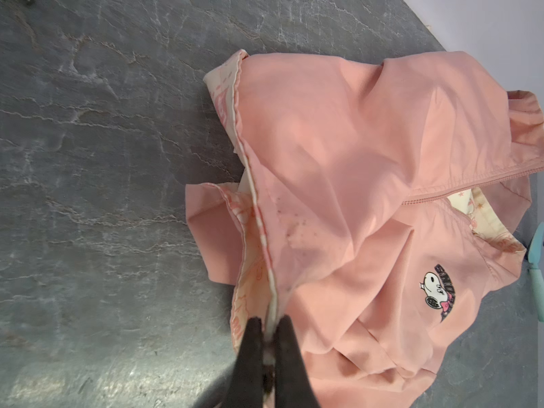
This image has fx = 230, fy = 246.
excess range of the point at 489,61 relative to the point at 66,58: 304 millimetres
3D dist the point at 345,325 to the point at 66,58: 273 millimetres
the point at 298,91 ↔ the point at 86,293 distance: 214 millimetres
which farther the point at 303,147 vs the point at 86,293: the point at 303,147
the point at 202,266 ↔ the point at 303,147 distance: 123 millimetres
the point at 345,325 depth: 190 millimetres
